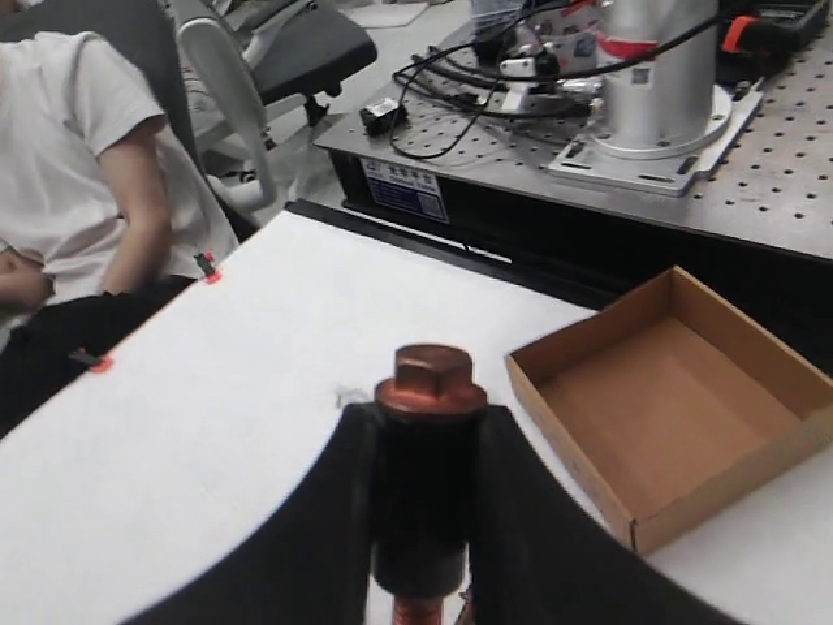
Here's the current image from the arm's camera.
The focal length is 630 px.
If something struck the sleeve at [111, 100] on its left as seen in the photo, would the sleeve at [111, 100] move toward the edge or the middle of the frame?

the middle

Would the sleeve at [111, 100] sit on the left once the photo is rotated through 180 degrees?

no

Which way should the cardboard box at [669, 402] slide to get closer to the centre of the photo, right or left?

left

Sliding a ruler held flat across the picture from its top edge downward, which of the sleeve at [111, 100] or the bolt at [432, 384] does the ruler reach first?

the sleeve

